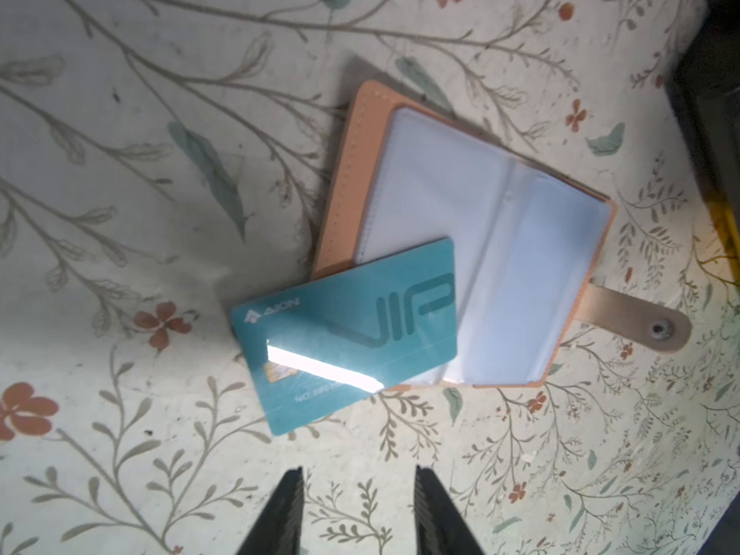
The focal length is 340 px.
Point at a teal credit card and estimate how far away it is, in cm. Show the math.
Position in the image: (338, 338)
Edges: (251, 373), (455, 299)
Size in the image = √((455 − 251)² + (373 − 299)²) = 217 px
Real size ≈ 8.5 cm
Depth = focal length × real size ÷ size in the image = 340 × 8.5 ÷ 217 = 13.3 cm
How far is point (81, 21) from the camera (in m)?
0.08
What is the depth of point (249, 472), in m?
0.14
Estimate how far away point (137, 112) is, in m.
0.09
